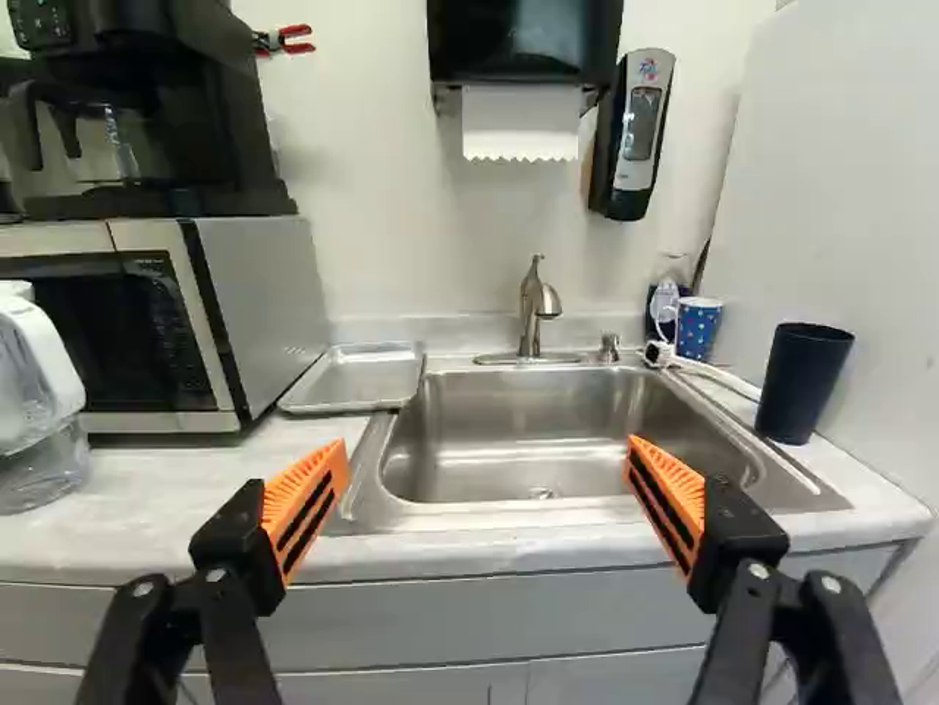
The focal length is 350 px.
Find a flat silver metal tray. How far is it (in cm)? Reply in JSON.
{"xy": [354, 379], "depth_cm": 72.4}
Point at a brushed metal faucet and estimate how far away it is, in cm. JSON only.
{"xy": [539, 309], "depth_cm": 58.3}
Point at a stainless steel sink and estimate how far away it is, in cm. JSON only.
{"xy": [514, 432], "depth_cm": 83.4}
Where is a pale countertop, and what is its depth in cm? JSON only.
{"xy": [140, 507], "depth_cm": 40.6}
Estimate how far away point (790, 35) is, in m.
0.57
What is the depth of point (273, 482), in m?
0.14
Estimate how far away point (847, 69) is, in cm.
48.0
